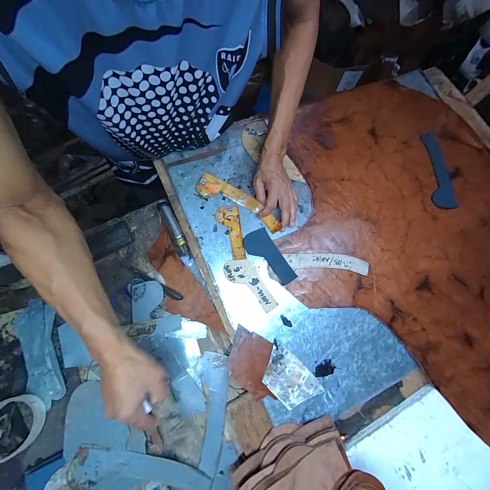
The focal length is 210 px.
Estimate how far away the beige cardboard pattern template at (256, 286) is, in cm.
41.2
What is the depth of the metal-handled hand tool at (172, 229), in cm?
43.7
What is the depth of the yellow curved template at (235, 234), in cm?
43.5
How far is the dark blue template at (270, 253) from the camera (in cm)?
42.7
